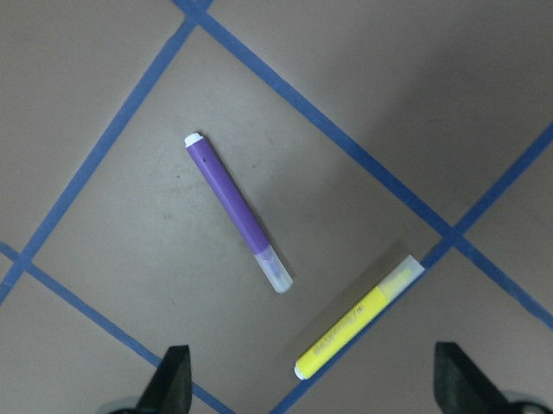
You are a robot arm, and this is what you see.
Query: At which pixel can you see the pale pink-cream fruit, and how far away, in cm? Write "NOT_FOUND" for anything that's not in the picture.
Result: NOT_FOUND
Query: Do you see a yellow pen anywhere?
Result: yes
Query: What depth does the camera see the surface at column 20, row 59 at? Use a full sentence.
Result: The camera's distance to the surface at column 20, row 59 comes out to 28 centimeters.
Query: Give a pixel on the purple pen, and its distance along the optical axis in cm. Write "NOT_FOUND" for anything that's not in the picture.
Result: column 238, row 220, 29 centimeters
